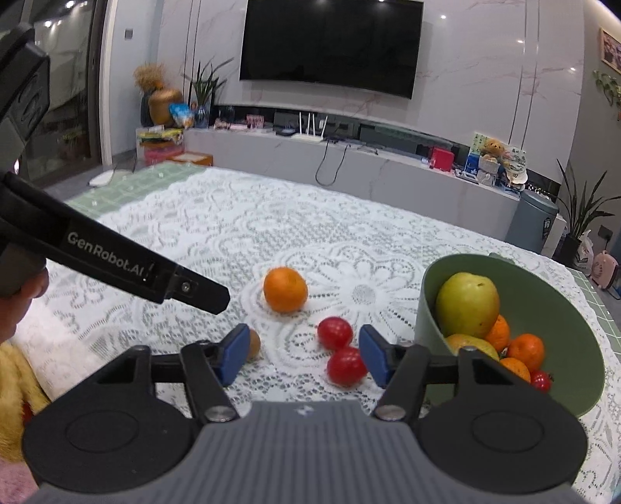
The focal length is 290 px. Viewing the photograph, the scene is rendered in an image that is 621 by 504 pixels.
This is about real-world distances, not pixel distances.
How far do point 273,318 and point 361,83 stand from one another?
178.0cm

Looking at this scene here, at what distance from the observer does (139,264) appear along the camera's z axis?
0.337 feet

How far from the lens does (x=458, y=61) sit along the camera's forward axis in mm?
1313

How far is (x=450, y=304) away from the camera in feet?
0.751

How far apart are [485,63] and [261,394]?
6.765 feet

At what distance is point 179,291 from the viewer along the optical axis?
14.0 centimetres

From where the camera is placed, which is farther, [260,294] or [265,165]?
[265,165]

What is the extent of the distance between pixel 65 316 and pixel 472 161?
2016 millimetres

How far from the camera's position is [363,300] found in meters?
0.314

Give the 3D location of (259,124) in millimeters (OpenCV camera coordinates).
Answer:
(-353, -1028, 2012)

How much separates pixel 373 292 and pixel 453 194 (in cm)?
150.3

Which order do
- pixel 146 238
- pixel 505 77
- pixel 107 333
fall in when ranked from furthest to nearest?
pixel 505 77
pixel 146 238
pixel 107 333

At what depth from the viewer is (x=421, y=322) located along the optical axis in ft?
0.638

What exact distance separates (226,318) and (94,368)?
138 mm

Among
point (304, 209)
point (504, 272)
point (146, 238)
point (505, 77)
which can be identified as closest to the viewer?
point (504, 272)

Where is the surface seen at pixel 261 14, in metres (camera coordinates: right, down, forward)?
(-0.318, -1.743, 1.492)

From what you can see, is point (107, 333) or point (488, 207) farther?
point (488, 207)

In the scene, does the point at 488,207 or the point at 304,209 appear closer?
the point at 304,209

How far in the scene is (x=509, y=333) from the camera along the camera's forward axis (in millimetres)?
258

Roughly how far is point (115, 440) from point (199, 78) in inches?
99.08

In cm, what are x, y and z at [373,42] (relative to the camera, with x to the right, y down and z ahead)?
(42.0, -134.6, 138.8)

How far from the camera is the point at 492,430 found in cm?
4.2

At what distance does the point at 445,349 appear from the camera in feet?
0.511
